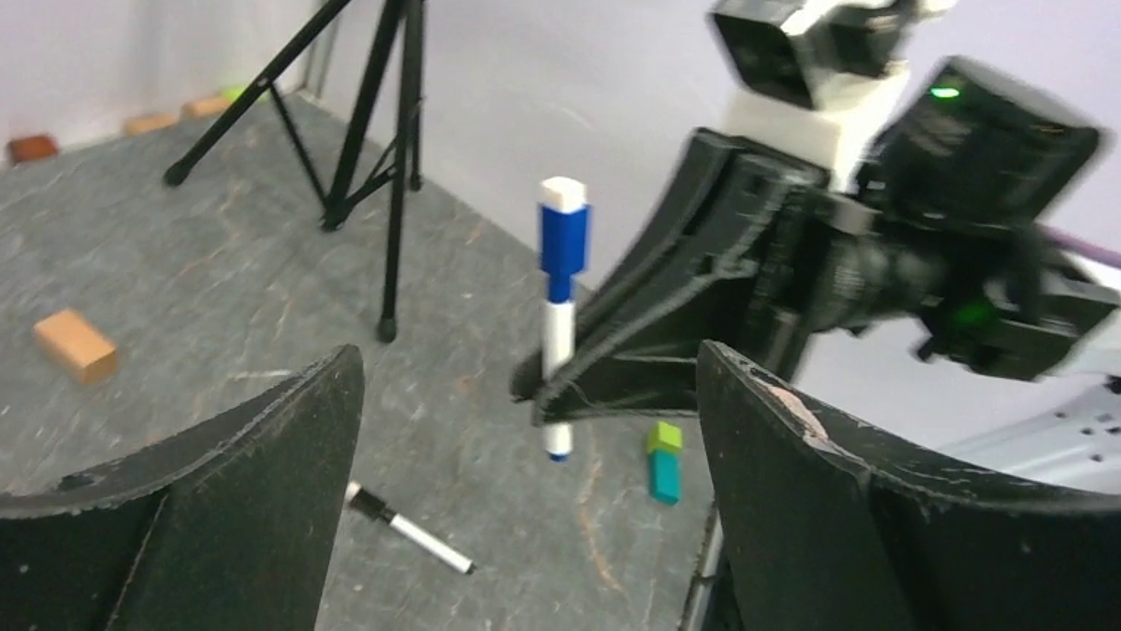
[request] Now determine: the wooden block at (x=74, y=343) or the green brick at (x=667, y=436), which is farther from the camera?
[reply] green brick
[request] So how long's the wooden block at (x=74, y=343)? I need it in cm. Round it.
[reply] 6
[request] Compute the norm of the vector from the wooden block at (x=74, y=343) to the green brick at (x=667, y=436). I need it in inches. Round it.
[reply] 20
